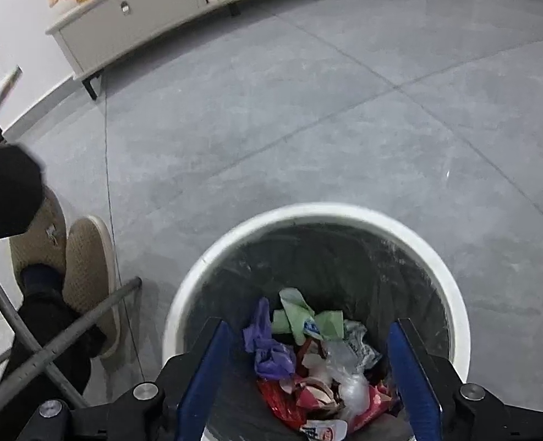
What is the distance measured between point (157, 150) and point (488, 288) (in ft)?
2.784

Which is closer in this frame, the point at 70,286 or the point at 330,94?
the point at 70,286

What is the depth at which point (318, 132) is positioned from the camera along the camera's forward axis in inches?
29.59

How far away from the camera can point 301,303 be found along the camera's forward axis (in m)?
0.385

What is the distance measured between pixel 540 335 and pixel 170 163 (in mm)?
875

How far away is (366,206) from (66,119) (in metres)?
1.356

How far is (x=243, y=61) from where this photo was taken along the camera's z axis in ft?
3.474

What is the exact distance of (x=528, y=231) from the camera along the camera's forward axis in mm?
482

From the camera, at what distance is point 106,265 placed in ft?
1.844

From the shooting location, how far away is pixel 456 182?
0.582 meters

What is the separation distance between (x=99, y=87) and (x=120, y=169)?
2.404 ft

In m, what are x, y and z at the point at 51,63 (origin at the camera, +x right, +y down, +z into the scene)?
(-1.109, -0.783, 1.295)

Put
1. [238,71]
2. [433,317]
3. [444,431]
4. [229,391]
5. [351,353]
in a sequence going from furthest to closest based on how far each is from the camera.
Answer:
[238,71], [351,353], [229,391], [433,317], [444,431]

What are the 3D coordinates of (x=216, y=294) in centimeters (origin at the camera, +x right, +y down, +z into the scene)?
(-5.3, 6.9, 31.3)

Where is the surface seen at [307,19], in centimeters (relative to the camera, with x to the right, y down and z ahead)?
(12.0, -79.5, 116.6)

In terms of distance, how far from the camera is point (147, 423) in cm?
6.5

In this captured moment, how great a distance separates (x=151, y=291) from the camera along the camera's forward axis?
63.1 centimetres

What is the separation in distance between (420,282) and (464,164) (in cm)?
46.4

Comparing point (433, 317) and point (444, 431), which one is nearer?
point (444, 431)

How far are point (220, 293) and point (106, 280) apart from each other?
0.350 m

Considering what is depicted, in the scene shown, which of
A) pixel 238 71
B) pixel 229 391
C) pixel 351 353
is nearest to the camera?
pixel 229 391

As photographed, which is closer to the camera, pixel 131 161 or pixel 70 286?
pixel 70 286

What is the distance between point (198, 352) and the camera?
9.4cm
